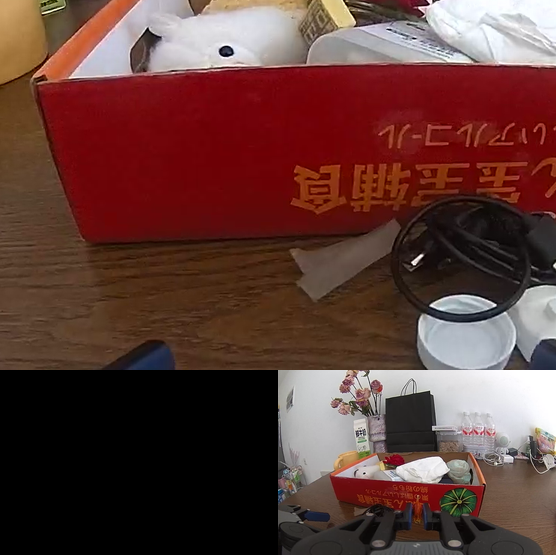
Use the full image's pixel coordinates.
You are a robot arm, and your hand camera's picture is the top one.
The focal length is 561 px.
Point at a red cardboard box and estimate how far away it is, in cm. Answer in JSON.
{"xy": [431, 141], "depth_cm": 18.9}
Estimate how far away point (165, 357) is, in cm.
13.0
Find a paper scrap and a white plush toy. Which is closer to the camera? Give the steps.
Paper scrap: pixel (338, 265), depth ≈ 19.3 cm
White plush toy: pixel (236, 41), depth ≈ 24.1 cm
Compare the depths: 19.3 < 24.1
Answer: paper scrap
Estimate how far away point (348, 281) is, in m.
0.194
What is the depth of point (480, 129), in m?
0.187
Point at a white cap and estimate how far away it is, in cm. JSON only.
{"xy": [466, 345], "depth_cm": 15.9}
